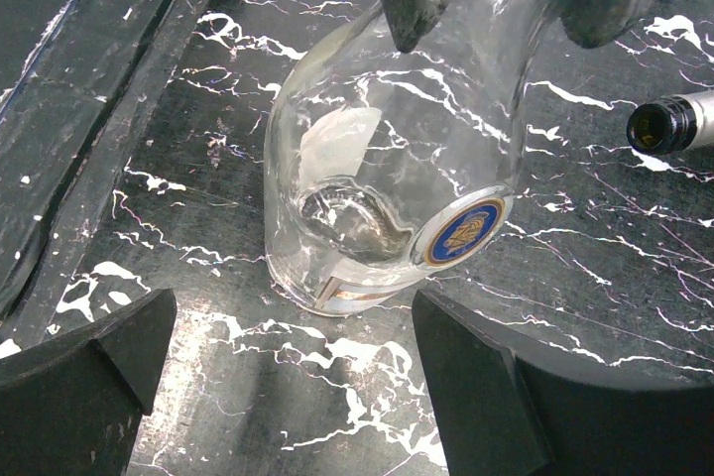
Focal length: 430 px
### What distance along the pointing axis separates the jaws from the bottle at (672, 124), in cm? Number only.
9

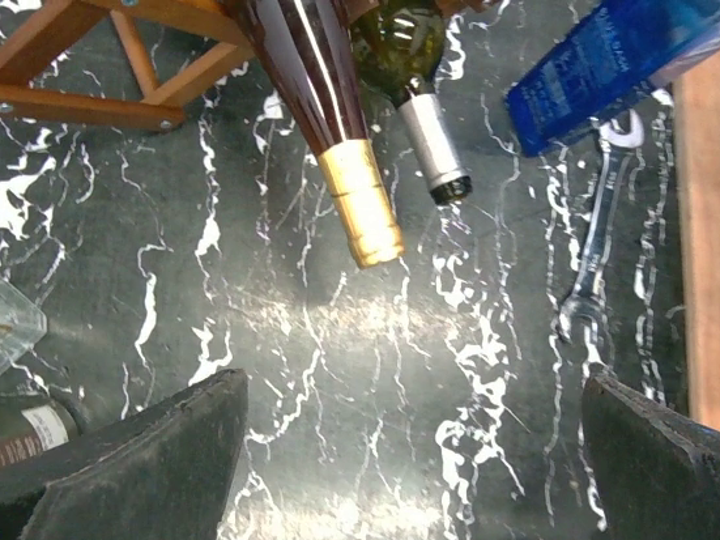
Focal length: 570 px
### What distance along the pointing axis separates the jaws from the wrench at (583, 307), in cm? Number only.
24

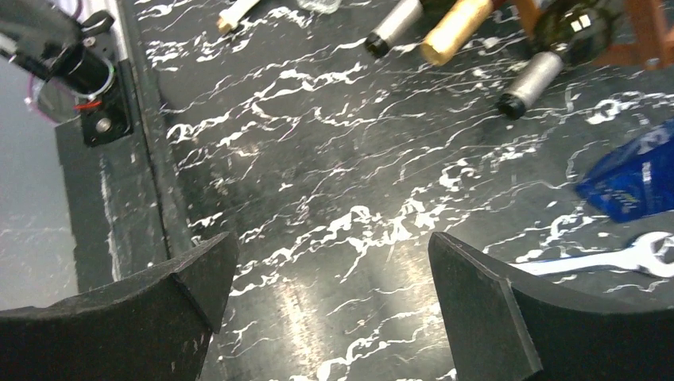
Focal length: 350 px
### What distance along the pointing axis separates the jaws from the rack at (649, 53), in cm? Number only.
23

